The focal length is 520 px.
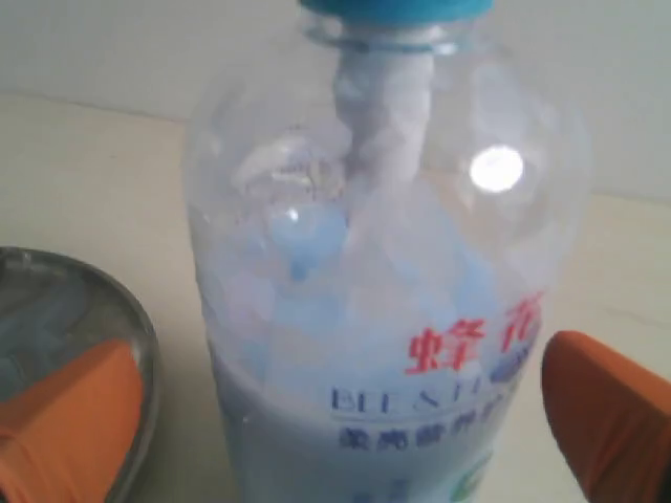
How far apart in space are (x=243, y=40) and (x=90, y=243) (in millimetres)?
197

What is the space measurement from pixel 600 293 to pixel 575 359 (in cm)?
22.3

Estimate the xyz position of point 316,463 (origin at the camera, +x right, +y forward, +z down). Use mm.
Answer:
(-4, 103, 46)

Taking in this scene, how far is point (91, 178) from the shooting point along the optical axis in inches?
15.17

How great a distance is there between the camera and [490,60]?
345 mm

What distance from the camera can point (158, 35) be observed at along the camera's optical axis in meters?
0.430

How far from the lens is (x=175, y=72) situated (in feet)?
1.466

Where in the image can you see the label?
(461, 351)

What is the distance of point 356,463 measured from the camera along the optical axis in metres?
0.100

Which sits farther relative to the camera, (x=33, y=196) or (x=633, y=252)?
(x=33, y=196)

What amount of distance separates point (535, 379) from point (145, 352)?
0.185 metres

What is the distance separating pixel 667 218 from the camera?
35.0 cm

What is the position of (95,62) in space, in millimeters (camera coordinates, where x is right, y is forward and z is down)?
(-214, 468, -151)

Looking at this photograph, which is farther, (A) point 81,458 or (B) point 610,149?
(B) point 610,149

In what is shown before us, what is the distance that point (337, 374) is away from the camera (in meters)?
0.089

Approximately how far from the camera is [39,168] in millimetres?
396

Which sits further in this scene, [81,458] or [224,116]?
[224,116]
